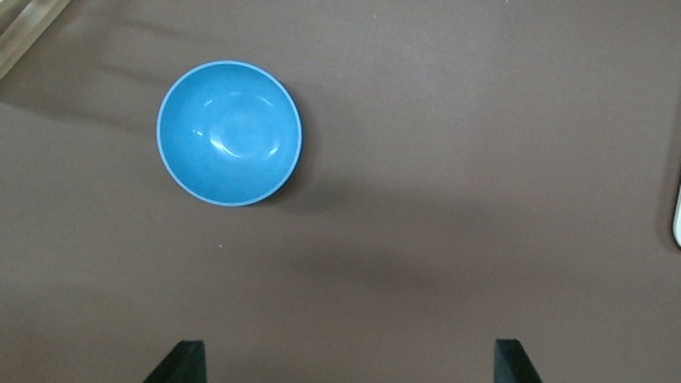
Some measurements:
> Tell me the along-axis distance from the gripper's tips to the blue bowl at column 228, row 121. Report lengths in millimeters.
I'd say 333 mm.
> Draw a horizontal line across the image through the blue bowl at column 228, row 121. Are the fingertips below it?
Yes.
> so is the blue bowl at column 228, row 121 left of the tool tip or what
yes
